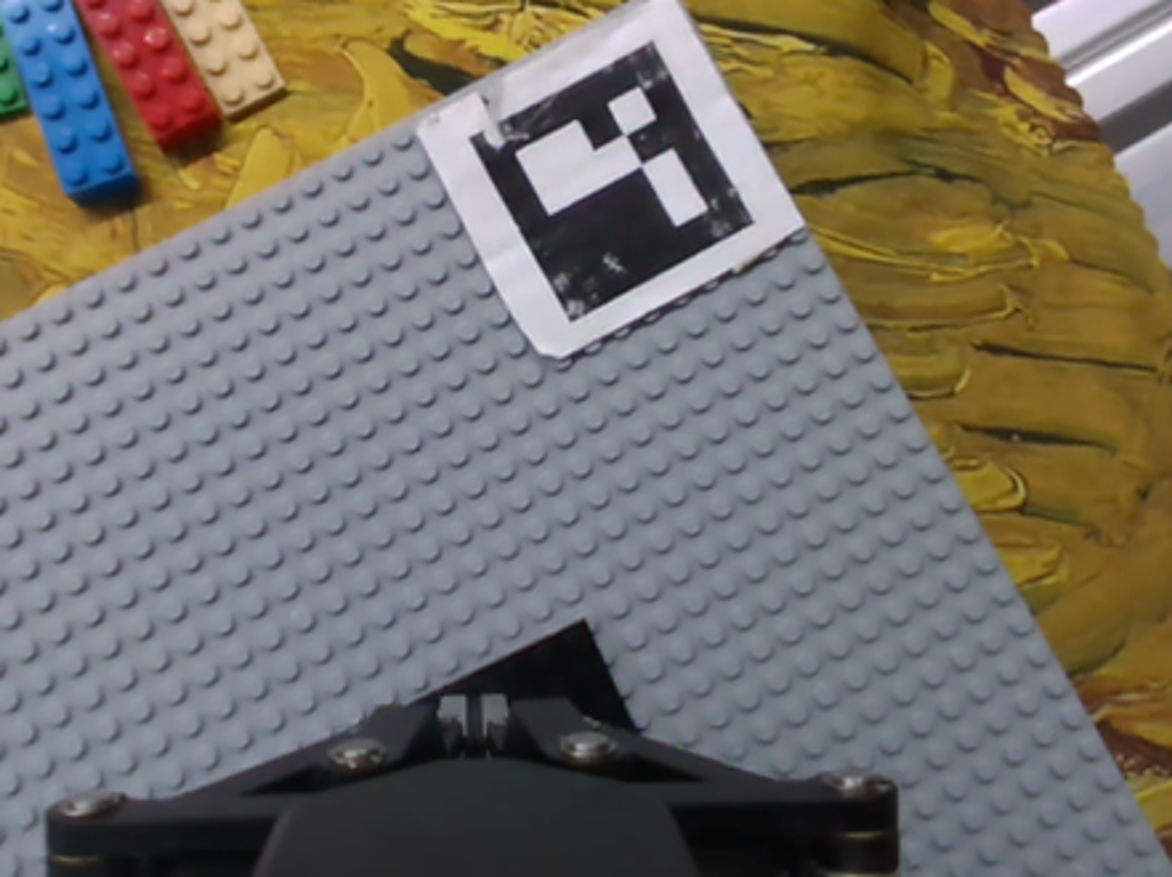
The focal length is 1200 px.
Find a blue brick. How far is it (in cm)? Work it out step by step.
Pixel: (51, 51)
Opposite edges: (32, 109), (102, 83)
Apparent size = √((102 − 32)² + (109 − 83)²) = 75 px
Real size ≈ 1.6 cm
Distance = focal length × real size / apparent size = 1200 × 1.6 / 75 = 25.6 cm
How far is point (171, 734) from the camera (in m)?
0.26
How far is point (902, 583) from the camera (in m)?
0.28
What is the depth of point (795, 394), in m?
0.28
